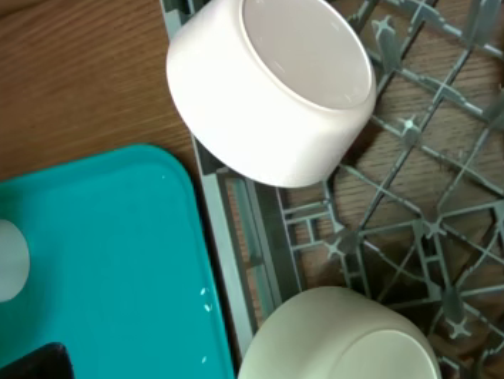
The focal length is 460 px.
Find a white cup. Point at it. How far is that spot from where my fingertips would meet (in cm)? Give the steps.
Where the fingertips would meet: pixel (291, 370), depth ≈ 9.5 cm
White cup: pixel (269, 67), depth ≈ 20.9 cm
Forward = object depth − fingertip depth = 20.9 − 9.5 = 11.4 cm
Right of the fingertips ≈ -1.0 cm
Down from the fingertips ≈ -9.5 cm
Total distance = √(forward² + right² + down²) = √(11.4² + (-1.0)² + (-9.5)²) = 14.9 cm
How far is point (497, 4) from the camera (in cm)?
22.7
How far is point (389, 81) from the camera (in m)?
0.316
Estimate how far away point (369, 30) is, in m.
0.318
